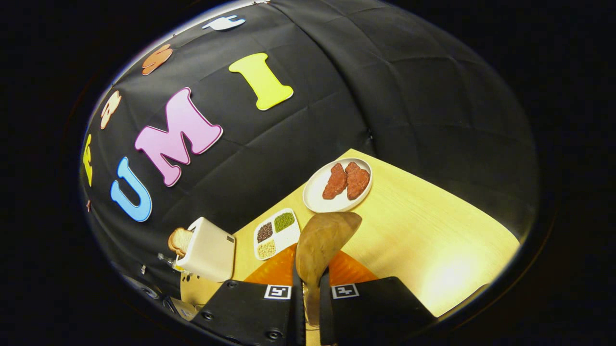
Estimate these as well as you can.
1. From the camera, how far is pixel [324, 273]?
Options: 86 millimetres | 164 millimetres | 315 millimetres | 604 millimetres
86 millimetres
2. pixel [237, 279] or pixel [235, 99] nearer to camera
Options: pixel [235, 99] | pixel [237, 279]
pixel [237, 279]
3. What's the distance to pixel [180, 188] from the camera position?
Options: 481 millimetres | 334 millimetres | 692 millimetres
481 millimetres
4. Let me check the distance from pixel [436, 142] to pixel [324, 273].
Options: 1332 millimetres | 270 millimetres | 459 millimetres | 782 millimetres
782 millimetres
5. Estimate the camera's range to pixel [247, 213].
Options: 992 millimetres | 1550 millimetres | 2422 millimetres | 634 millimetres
634 millimetres
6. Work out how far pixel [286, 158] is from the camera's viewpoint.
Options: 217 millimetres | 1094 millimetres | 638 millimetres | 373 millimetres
638 millimetres
